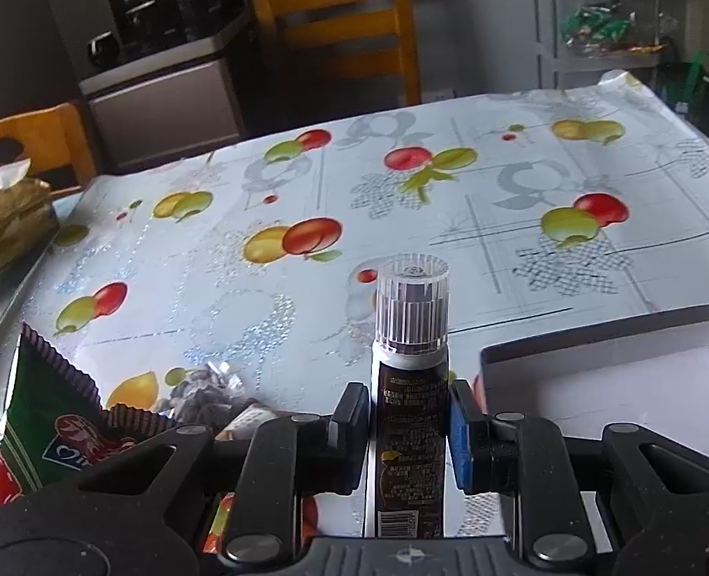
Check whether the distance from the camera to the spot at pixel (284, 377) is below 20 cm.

no

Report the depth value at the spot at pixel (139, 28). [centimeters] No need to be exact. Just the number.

118

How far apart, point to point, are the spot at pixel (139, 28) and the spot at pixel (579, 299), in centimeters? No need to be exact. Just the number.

130

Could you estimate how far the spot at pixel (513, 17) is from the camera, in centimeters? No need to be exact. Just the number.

134

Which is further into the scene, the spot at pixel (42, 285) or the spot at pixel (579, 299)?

spot at pixel (42, 285)

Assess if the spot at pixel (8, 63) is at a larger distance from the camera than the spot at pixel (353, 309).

yes

